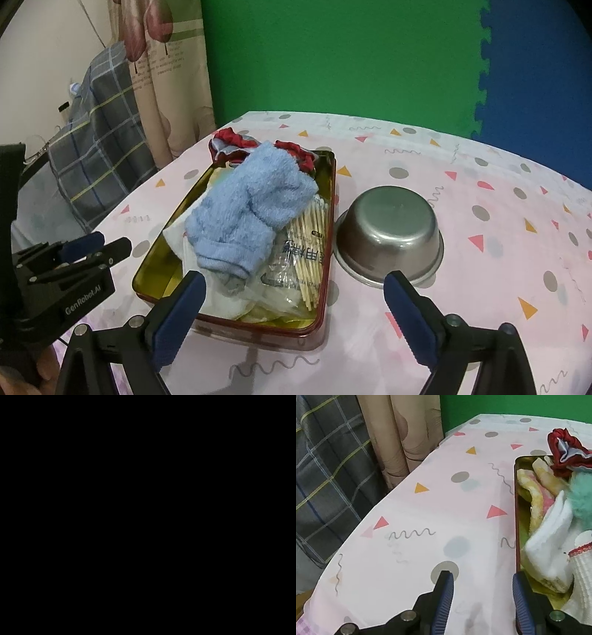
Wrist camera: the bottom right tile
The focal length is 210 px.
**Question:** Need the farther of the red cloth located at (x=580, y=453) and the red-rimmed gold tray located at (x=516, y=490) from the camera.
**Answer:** The red-rimmed gold tray is more distant.

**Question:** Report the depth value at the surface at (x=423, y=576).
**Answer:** 22.5 centimetres or so.

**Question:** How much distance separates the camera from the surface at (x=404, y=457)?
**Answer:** Estimated at 52.4 centimetres.

